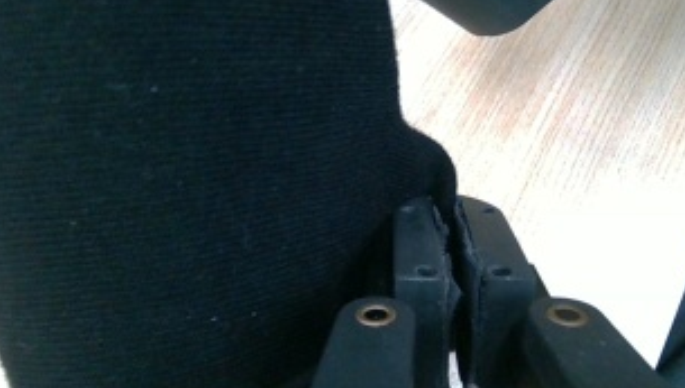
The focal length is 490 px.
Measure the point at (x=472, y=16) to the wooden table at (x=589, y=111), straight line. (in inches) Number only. 2.6
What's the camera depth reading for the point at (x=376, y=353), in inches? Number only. 2.3
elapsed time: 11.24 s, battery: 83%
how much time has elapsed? 11.24 s
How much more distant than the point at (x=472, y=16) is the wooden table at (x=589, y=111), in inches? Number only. 1.9
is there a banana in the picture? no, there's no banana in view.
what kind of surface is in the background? it's a light surface with a wood grain look.
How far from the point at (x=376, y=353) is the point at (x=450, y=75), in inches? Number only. 3.6
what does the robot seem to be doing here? gripping or handling some fabric
